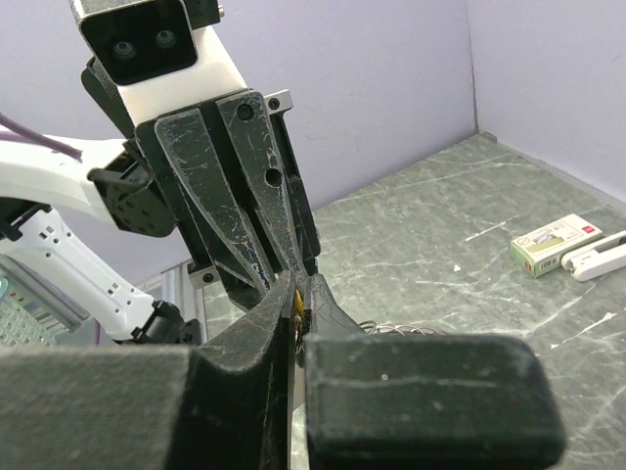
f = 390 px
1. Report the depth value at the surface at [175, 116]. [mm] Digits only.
168
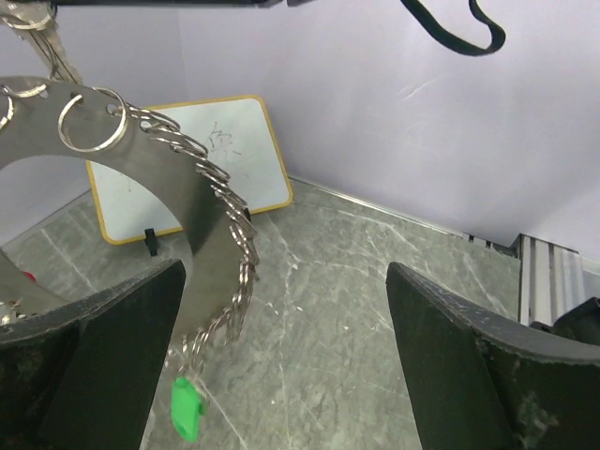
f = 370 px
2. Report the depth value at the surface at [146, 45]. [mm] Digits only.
658
